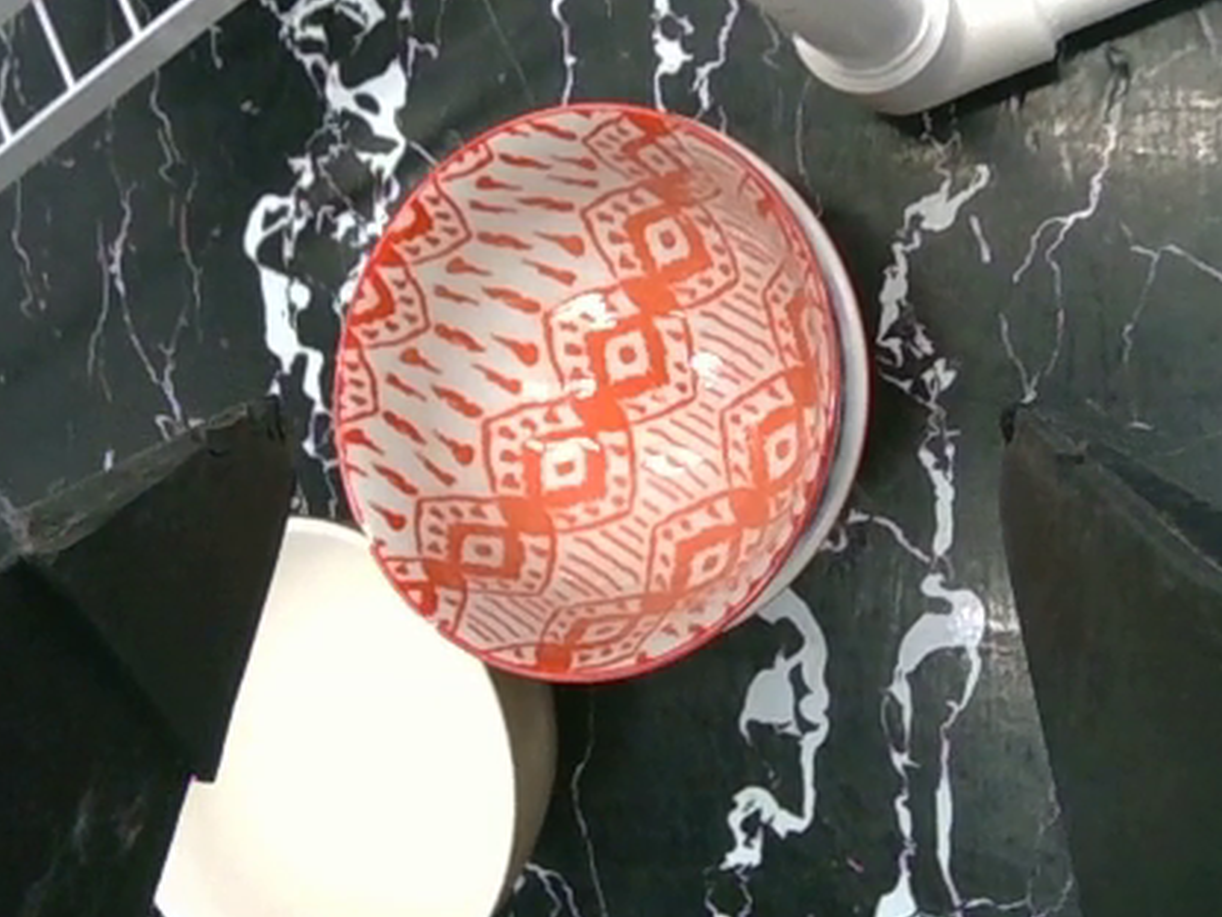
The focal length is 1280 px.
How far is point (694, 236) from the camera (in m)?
0.295
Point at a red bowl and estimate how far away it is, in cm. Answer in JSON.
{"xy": [591, 318], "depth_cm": 31.0}
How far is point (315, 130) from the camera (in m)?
0.371
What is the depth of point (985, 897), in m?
0.300
